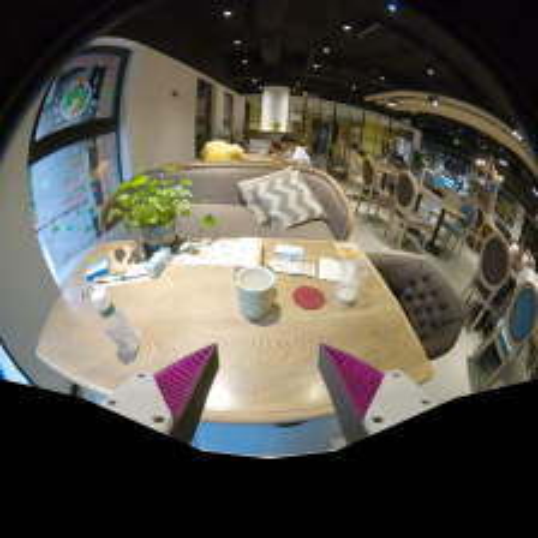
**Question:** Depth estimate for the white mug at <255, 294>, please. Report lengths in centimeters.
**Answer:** 43.5 centimeters

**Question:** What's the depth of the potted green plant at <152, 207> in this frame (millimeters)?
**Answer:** 560 millimeters

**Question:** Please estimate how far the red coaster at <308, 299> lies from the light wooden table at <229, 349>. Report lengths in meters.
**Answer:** 0.252 meters

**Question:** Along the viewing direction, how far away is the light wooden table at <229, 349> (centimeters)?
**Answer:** 41.9 centimeters

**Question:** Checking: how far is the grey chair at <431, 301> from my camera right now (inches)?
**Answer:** 28.8 inches

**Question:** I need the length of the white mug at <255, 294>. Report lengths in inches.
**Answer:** 4.9 inches

